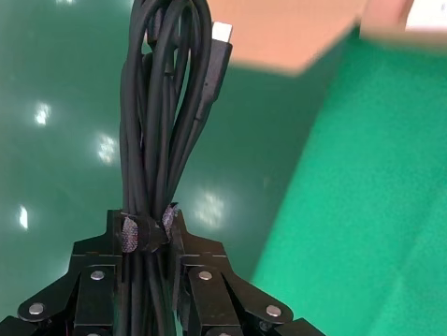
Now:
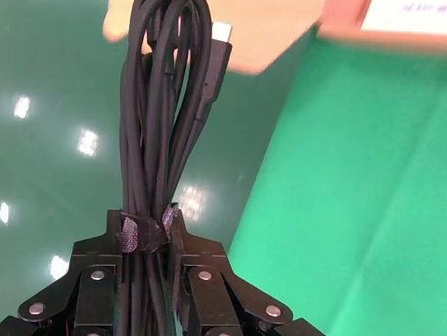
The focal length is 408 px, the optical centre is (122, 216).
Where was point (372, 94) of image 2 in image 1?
[414, 95]
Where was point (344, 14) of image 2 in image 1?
[386, 15]
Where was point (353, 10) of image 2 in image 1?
[395, 11]
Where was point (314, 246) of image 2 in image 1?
[351, 251]
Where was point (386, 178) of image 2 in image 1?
[429, 181]
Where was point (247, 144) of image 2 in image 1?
[280, 147]
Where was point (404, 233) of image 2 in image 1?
out of view
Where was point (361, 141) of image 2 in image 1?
[401, 143]
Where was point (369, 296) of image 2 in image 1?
[410, 302]
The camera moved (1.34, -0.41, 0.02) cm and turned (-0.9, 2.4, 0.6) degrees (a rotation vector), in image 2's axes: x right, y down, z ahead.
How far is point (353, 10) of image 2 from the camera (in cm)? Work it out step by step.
Same point in image 1: (395, 11)
Lens distortion: small
Without the rotation = (395, 11) rotated by (0.9, -2.4, -0.6) degrees = (371, 6)
Disparity in x = 371 - 353 = 18 px
Pixels from centre = 371 - 122 = 249 px
Depth = (focal length * move right - pixels from centre * move ahead) / disparity = (408 * 1.34 - 249 * 0.02) / 18 = (546.72 - 4.98) / 18 = 541.74 / 18 = 30.1 cm
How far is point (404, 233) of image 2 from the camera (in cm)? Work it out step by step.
Same point in image 1: out of view, so can't triangulate
Depth by eye: about 29.9 cm
